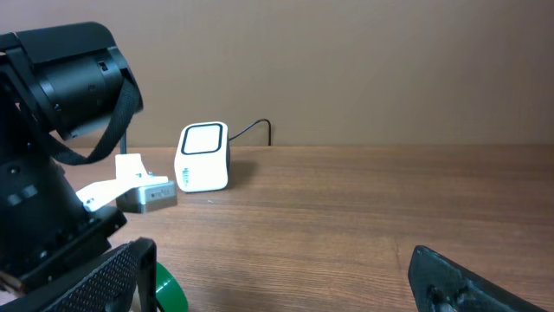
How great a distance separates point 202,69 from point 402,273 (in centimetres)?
51.9

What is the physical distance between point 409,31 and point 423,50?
4.4cm

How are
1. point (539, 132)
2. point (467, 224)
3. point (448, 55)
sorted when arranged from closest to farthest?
point (467, 224)
point (448, 55)
point (539, 132)

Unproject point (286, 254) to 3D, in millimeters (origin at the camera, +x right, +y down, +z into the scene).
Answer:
(16, 122, 346)

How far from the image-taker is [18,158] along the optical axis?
0.551 feet

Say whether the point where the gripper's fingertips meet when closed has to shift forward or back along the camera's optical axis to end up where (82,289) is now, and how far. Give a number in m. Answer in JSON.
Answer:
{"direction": "back", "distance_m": 0.027}

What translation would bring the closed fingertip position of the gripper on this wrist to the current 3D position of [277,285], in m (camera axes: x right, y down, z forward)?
(0.004, 0.107, 0.210)

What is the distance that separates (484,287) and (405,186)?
16.75 inches

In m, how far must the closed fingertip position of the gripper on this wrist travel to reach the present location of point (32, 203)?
0.166

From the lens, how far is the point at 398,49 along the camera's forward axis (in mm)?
516

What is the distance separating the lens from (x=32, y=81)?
160 millimetres

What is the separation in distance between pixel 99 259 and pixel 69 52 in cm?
15.4

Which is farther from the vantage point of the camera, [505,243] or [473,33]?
[473,33]

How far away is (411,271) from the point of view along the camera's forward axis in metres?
0.094

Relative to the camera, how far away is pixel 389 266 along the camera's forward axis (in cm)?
31.6

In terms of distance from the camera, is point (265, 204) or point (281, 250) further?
point (265, 204)

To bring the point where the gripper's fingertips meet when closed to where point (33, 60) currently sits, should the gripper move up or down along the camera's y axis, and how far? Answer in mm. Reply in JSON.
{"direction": "up", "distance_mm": 90}

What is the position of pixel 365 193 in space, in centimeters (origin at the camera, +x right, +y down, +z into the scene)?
(14.6, 6.2, 44.8)

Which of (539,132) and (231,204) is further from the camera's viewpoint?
(539,132)

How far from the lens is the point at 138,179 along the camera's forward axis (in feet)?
0.775

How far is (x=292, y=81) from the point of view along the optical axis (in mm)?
577

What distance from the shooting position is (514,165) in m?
0.487

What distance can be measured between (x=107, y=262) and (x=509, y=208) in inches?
19.26

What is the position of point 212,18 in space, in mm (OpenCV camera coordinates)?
(-121, -267, 548)

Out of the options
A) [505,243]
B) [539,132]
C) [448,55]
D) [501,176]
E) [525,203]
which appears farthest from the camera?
[539,132]

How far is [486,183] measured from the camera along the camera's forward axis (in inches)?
17.56

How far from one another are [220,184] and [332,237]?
0.219 metres
